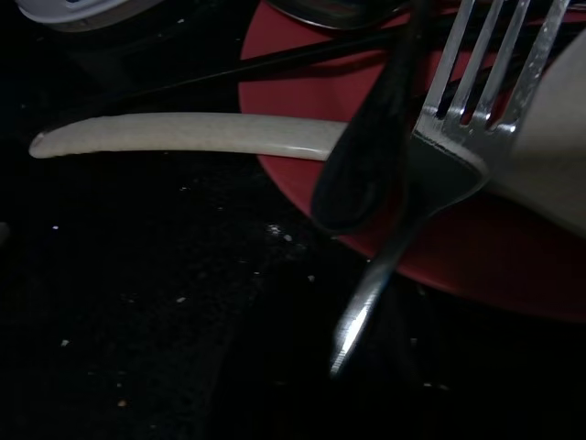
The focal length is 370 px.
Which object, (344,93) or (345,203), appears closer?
(345,203)

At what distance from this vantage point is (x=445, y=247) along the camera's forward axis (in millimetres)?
98

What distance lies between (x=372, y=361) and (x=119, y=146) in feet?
0.40

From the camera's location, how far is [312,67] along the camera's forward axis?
14.2cm

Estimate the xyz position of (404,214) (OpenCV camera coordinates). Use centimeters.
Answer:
(2.8, -0.1, 9.5)

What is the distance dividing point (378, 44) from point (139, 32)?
0.16 metres

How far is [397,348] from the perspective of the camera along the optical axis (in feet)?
0.30

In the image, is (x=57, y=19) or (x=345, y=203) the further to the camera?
(x=57, y=19)

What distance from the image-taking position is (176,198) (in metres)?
0.15

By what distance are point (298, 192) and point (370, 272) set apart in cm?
3.2

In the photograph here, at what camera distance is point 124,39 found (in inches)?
8.81

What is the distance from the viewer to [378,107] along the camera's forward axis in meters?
0.10

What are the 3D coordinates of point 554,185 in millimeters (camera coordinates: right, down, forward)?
(69, -9, 98)

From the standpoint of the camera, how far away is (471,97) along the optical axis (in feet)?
0.33

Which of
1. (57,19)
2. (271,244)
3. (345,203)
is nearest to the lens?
(345,203)

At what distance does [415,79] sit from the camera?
11.0cm

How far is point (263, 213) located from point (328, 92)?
51mm
